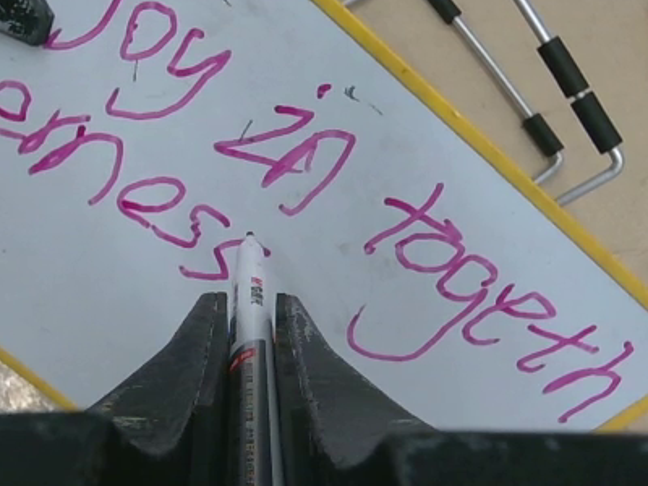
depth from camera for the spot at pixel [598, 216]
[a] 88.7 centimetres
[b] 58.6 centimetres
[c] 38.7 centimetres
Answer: c
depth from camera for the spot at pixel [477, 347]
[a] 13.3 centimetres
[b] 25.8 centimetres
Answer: b
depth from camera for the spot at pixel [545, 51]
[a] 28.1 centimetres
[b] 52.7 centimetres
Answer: a
